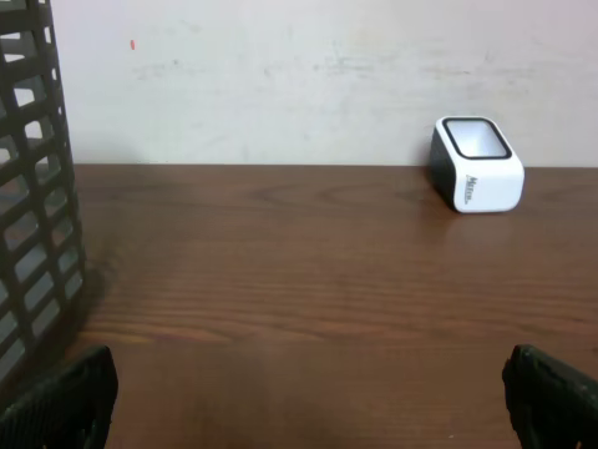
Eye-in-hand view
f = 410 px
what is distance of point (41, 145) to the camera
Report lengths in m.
0.249 m.
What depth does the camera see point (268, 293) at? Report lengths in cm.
37.2 cm.
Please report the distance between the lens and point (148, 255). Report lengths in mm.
421 mm.
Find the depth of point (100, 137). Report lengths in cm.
59.8 cm.
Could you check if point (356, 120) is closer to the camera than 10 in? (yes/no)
No.
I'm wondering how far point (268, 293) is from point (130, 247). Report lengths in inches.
6.6 in.
